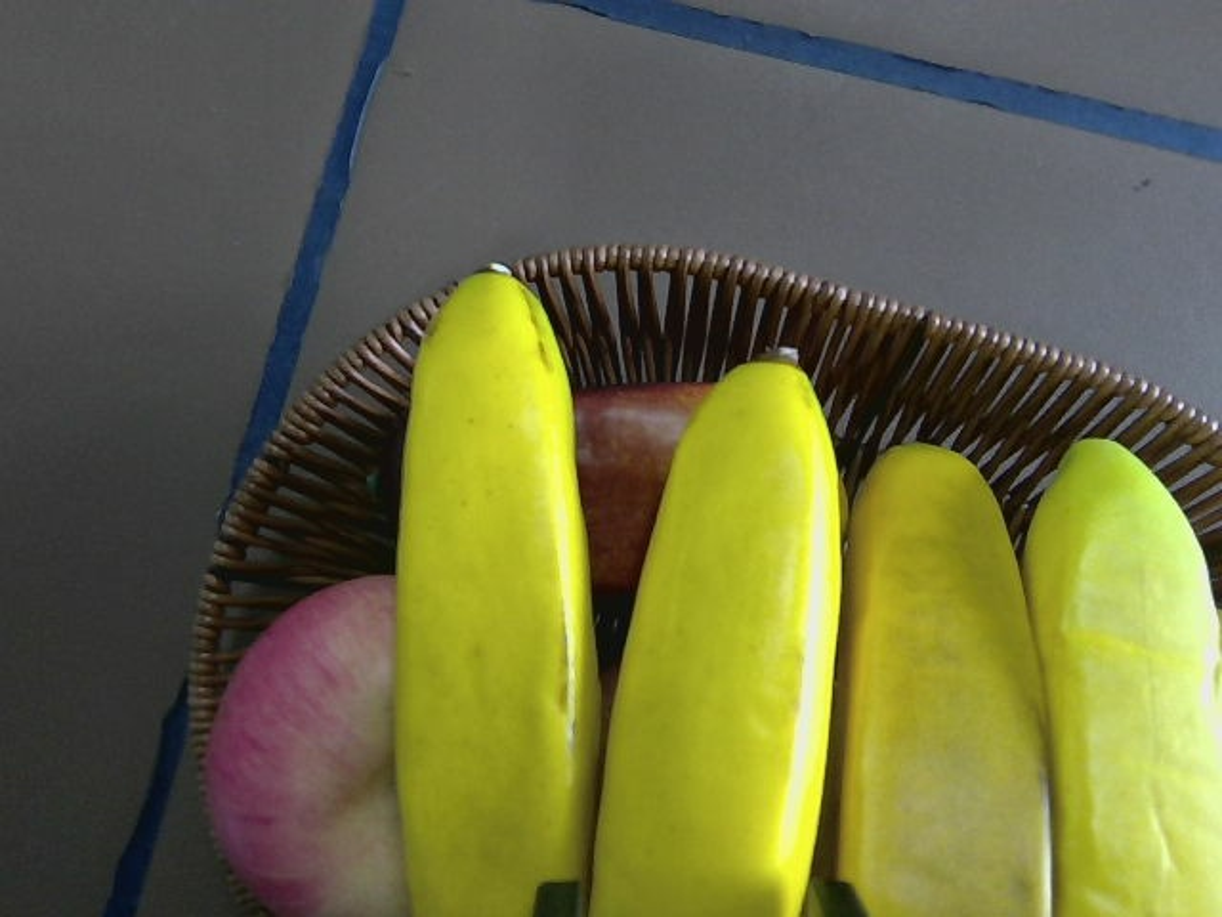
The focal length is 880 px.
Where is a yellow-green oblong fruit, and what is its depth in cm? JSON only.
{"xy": [499, 726], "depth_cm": 16.6}
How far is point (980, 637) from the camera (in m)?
0.180
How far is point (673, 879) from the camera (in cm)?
15.2
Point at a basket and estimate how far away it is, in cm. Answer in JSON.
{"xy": [642, 314], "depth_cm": 24.4}
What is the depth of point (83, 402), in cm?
28.7
